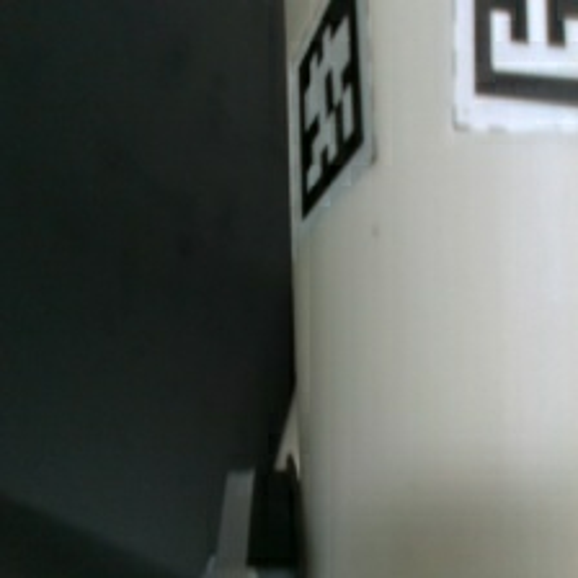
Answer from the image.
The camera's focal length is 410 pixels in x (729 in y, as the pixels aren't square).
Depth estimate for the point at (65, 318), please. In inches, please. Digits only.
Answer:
8.5
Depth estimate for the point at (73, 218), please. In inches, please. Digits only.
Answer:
8.4
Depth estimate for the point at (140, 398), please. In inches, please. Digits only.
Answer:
9.0
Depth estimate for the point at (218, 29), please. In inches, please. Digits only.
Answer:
8.6
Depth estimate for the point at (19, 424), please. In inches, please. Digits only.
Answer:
8.5
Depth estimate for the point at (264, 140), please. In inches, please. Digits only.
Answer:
9.0
